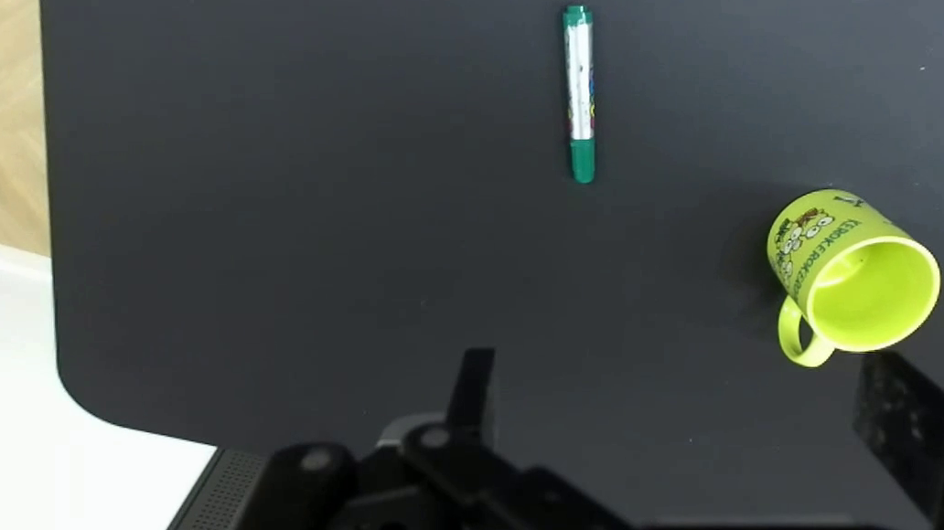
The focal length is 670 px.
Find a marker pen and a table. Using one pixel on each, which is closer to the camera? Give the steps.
Marker pen: at (580, 95), depth: about 45.5 cm
Table: at (287, 238), depth: about 51.9 cm
Depths: 45.5 < 51.9
Answer: marker pen
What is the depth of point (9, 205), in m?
1.34
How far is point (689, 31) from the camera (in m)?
0.45
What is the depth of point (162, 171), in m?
0.49
